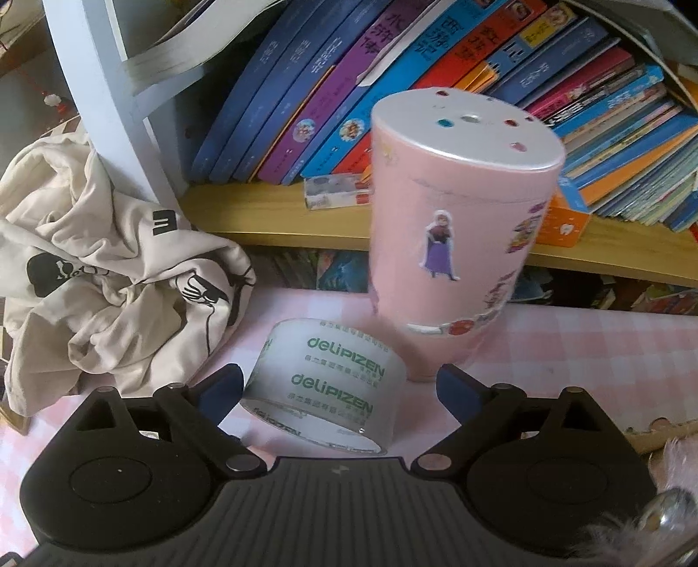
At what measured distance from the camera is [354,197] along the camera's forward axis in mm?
259

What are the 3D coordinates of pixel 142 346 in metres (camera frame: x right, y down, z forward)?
(-0.140, 0.040, 0.202)

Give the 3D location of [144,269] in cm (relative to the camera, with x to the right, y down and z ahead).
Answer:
(-13.5, -1.5, 20.0)

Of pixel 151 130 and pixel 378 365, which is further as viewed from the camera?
pixel 151 130

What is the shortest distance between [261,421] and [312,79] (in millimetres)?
252

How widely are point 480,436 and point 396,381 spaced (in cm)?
7.2

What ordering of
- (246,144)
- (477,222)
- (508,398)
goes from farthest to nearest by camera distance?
(246,144) → (477,222) → (508,398)

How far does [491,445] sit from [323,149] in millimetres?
254

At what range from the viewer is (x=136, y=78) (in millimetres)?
157

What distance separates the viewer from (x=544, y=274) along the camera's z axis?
10.31 inches

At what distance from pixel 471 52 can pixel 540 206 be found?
0.519 feet

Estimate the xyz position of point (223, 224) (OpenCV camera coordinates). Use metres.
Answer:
(-0.096, -0.055, 0.261)

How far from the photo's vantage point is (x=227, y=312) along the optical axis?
21.9 cm

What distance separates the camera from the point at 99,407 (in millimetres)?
68

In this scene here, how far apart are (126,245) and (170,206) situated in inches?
1.89

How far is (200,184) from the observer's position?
300 mm

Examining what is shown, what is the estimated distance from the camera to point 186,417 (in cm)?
7.1

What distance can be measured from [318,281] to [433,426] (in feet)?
0.493

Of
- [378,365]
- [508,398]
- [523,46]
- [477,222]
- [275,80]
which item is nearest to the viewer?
[508,398]

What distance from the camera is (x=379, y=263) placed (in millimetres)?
159

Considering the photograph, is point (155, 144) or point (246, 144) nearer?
point (155, 144)

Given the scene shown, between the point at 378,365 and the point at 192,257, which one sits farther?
the point at 192,257

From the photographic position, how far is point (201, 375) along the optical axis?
0.223m
